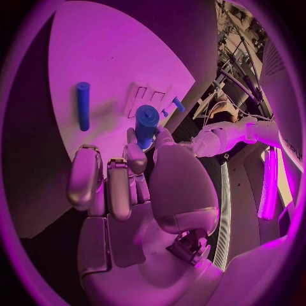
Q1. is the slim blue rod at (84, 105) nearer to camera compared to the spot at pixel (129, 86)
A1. Yes.

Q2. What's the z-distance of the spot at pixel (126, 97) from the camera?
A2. 12.9 centimetres.

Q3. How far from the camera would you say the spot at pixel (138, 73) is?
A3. 10.8 centimetres.

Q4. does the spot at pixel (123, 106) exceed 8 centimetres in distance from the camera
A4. Yes.

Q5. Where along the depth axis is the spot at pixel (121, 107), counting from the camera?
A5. 13.8 centimetres.

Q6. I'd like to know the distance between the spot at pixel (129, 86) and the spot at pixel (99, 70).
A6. 5.3 centimetres.

